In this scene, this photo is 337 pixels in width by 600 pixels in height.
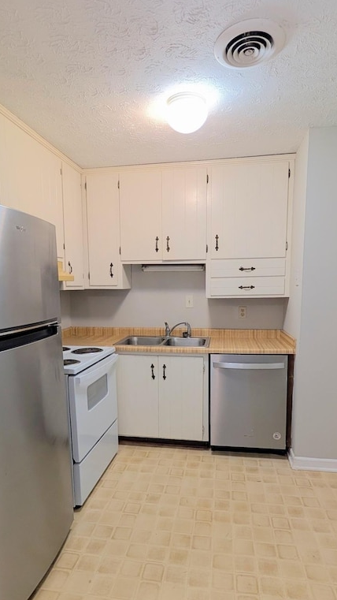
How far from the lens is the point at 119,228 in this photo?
10.1 feet

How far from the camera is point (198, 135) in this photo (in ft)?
8.05

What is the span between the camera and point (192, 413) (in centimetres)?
275

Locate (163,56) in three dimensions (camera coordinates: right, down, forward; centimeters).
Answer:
(-2, -104, 159)

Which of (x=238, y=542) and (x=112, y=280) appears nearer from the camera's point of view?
(x=238, y=542)

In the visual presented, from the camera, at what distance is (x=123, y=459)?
2628 mm

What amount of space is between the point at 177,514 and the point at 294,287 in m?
1.84

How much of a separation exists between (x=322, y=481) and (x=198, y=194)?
7.87 ft

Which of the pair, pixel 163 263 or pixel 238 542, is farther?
pixel 163 263

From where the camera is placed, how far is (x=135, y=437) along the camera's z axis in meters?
2.90

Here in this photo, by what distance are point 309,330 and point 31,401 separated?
1.91 m

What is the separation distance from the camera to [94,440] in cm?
220

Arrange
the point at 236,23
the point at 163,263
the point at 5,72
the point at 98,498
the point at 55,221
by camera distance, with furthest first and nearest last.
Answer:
the point at 163,263 → the point at 55,221 → the point at 98,498 → the point at 5,72 → the point at 236,23

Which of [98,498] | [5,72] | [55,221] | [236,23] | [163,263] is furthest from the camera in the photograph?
[163,263]

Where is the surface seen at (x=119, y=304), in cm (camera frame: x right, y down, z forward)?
(-50, 7, 343)

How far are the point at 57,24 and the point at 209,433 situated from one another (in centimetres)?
264

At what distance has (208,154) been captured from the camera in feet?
9.33

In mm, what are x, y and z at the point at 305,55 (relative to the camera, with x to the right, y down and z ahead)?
(600, -1055, 1621)

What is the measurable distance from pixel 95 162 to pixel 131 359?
5.51 feet

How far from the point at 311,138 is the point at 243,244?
86 cm

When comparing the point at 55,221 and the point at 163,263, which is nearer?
the point at 55,221

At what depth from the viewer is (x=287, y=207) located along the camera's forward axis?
2.84 metres

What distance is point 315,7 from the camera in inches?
53.1
